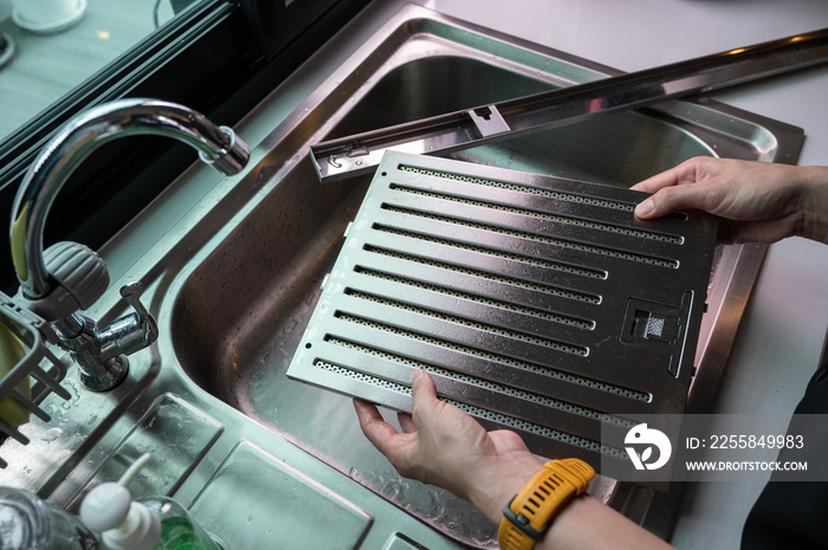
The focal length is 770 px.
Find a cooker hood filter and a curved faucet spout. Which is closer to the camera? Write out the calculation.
Cooker hood filter: at (515, 302), depth ≈ 71.2 cm
Curved faucet spout: at (82, 147), depth ≈ 54.4 cm
Depths: 54.4 < 71.2
Closer: curved faucet spout
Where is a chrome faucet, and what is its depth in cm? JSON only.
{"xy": [82, 265], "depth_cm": 59.2}
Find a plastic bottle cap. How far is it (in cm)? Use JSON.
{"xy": [105, 506], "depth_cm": 46.9}
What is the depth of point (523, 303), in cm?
71.0
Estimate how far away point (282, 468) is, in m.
0.686
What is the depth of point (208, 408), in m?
0.719
